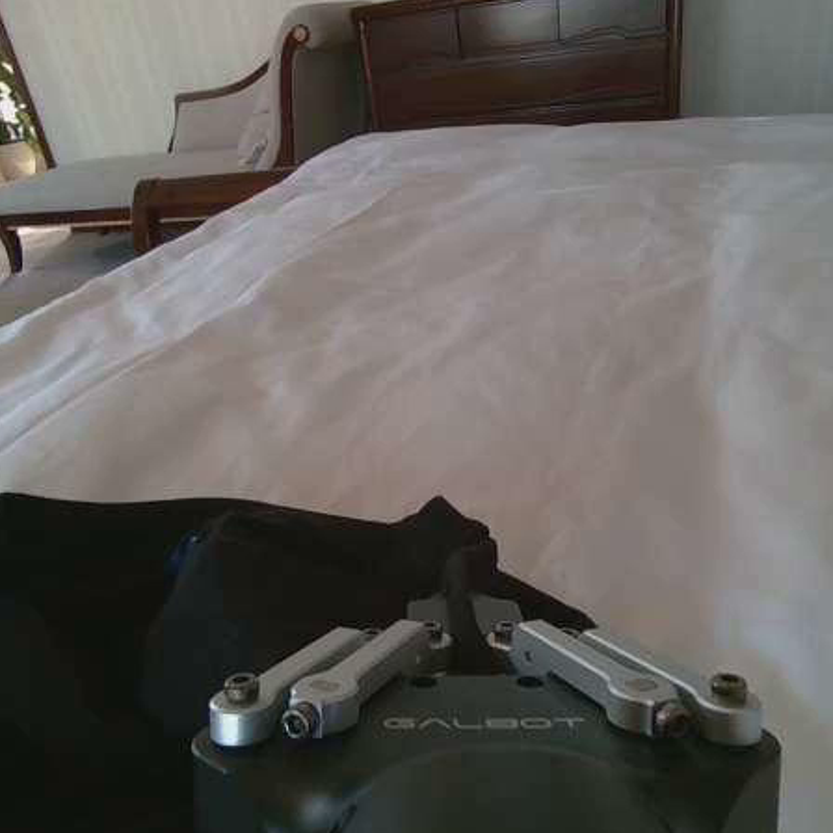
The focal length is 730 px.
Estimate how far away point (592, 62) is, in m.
2.471
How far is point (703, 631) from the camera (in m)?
0.269
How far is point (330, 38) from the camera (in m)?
2.594
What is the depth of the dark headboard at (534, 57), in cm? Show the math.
True size: about 111.7 cm
Opposite edges: (365, 63), (679, 53)
Size in pixels = sqrt((679 - 365)^2 + (63 - 53)^2) = 314 px
Distance from the camera = focal length * true size / size in pixels = 730 * 111.7 / 314 = 259.7 cm
